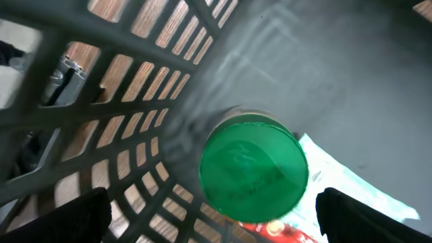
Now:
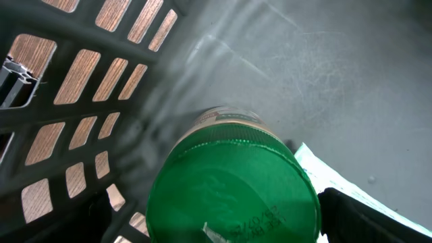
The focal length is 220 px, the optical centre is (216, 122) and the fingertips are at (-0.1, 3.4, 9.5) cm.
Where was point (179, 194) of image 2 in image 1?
[220, 156]
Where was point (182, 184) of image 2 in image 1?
[221, 149]
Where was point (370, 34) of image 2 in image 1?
[355, 51]
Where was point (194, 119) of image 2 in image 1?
[222, 115]
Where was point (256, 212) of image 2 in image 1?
[268, 168]
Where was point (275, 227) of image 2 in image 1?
[280, 178]
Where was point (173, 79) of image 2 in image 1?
[206, 84]
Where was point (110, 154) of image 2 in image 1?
[158, 140]
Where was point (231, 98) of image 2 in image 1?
[249, 100]
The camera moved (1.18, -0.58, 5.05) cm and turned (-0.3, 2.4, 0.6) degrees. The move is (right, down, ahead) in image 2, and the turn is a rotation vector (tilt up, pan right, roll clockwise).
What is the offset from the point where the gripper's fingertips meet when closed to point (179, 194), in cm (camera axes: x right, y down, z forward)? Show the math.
Match in image 1: (220, 156)
Lens distortion: small
With the camera's turn undone = (220, 156) rotated by (0.3, -2.4, -0.6) degrees = (211, 155)
Parallax in y = 155 - 194 = -39 px
Pixels from centre = 155 - 122 = 33 px
Depth = (focal length × move down - pixels from centre × move ahead) / parallax = (220 × (-0.58) - 33 × 5.05) / (-39) = (-127.6 - 166.65) / (-39) = -294.25 / (-39) = 7.5 cm
Right of the camera = (x - centre x) × depth / focal length = (179 - 216) × 7.5 / 220 = -1.3 cm
Down from the camera = (y - centre y) × depth / focal length = (194 - 122) × 7.5 / 220 = 2.5 cm
From the fingertips = (right, down, depth) - fingertips = (-1.3, 2.5, 7.5) - (-0.1, 3.4, 9.5) = (-1.2, -0.9, -2.0) cm
Between the fingers? maybe
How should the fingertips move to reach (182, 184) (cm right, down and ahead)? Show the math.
Match in image 1: (221, 149)
Lens distortion: small
With the camera's turn undone = (221, 149) rotated by (0.3, -2.4, -0.6) degrees = (212, 148)
Parallax in y = 148 - 184 = -36 px
Pixels from centre = 148 - 122 = 26 px
Depth = (focal length × move down - pixels from centre × move ahead) / parallax = (220 × (-0.58) - 26 × 5.05) / (-36) = (-127.6 - 131.3) / (-36) = -258.9 / (-36) = 7.2 cm
Right of the camera = (x - centre x) × depth / focal length = (182 - 216) × 7.2 / 220 = -1.1 cm
Down from the camera = (y - centre y) × depth / focal length = (184 - 122) × 7.2 / 220 = 2.0 cm
From the fingertips = (right, down, depth) - fingertips = (-1.1, 2.0, 7.2) - (-0.1, 3.4, 9.5) = (-1.0, -1.4, -2.3) cm
Between the fingers? no
